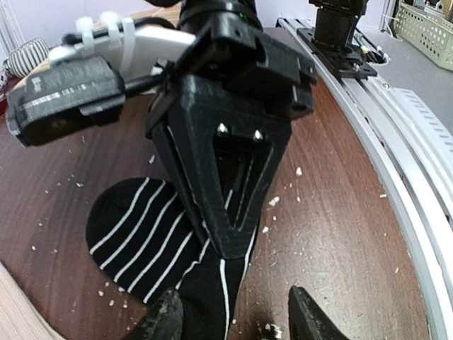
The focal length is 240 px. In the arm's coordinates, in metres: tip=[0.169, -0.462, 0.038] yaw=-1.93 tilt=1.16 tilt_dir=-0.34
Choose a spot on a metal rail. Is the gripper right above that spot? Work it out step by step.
Metal rail: at (397, 142)
Where the gripper would land: (236, 303)
Error right in the picture ≈ 0.154 m
Error up in the picture ≈ 0.128 m
Picture right, in the arm's axes = (cos(yaw), sin(yaw)) = (cos(-1.93), sin(-1.93)) = (-0.352, -0.936)
Picture up, in the arm's axes = (-sin(yaw), cos(yaw)) = (0.936, -0.352)
Move = error right · picture right + error up · picture up = 0.154 · (-0.352, -0.936) + 0.128 · (0.936, -0.352) = (0.066, -0.189) m
Target = tip + move = (0.169, -0.462) + (0.066, -0.189) = (0.235, -0.651) m
Length of the move = √(0.066² + (-0.189)²) = 0.200 m
Lined up (within 0.02 m)? 0.200 ≥ 0.02, so no
